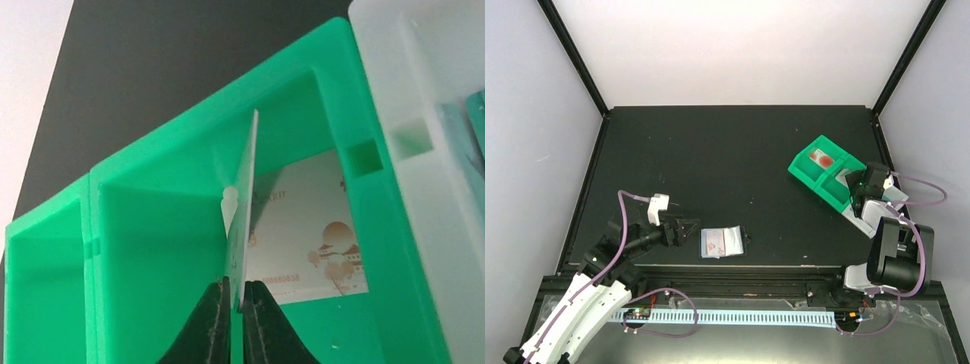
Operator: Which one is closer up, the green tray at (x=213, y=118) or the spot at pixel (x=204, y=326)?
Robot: The spot at pixel (x=204, y=326).
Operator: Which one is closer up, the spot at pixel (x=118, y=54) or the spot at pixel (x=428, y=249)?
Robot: The spot at pixel (x=428, y=249).
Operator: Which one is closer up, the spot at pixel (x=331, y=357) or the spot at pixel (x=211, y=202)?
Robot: The spot at pixel (x=331, y=357).
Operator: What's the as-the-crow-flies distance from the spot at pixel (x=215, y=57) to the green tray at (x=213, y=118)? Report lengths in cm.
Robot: Approximately 13.4 centimeters.
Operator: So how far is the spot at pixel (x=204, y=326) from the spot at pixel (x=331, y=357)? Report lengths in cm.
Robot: Approximately 10.1 centimeters.
